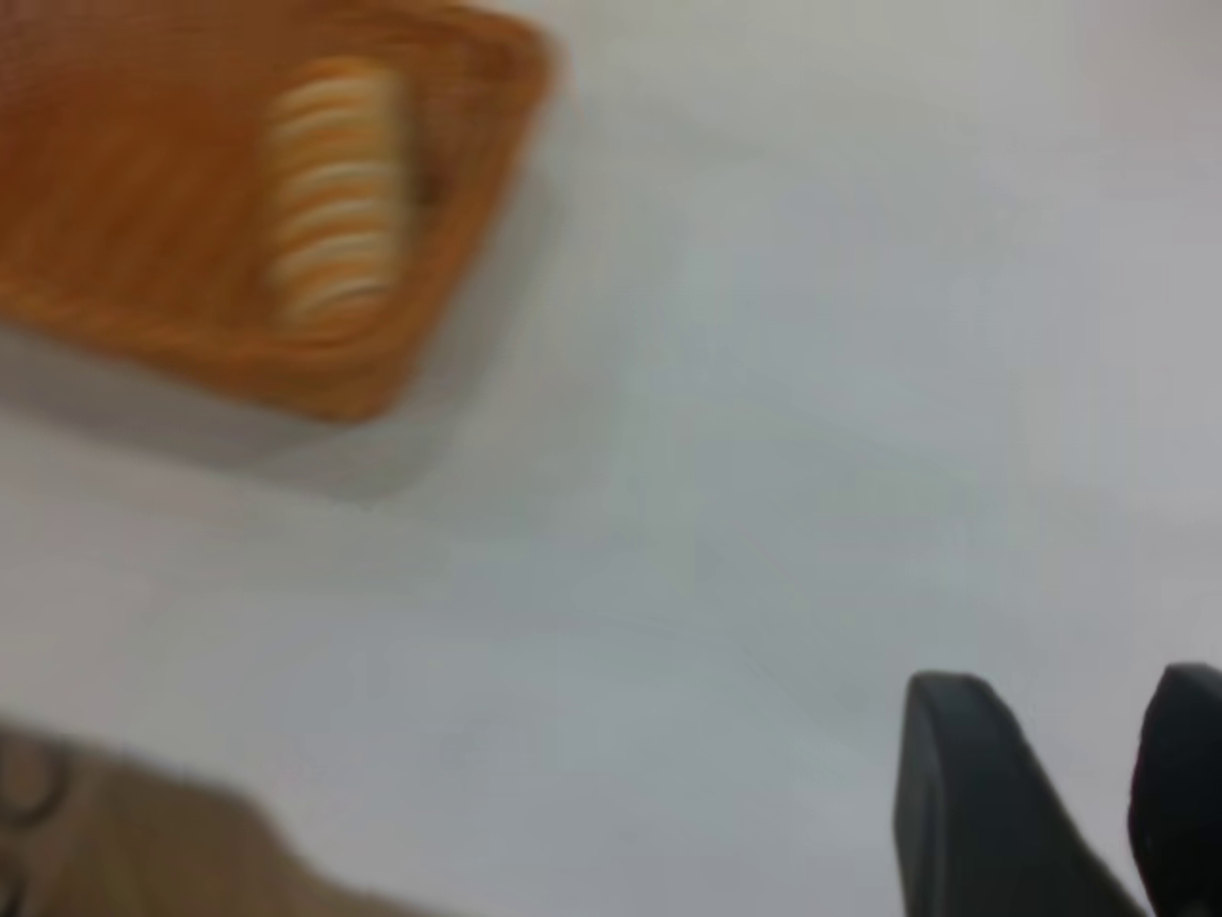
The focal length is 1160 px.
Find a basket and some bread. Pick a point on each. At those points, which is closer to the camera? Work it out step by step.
Basket: at (134, 222), depth ≈ 54.4 cm
Bread: at (342, 190), depth ≈ 48.6 cm
Depths: 48.6 < 54.4
Closer: bread
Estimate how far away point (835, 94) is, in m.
0.62
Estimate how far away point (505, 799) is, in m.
0.42
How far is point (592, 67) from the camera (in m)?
0.62
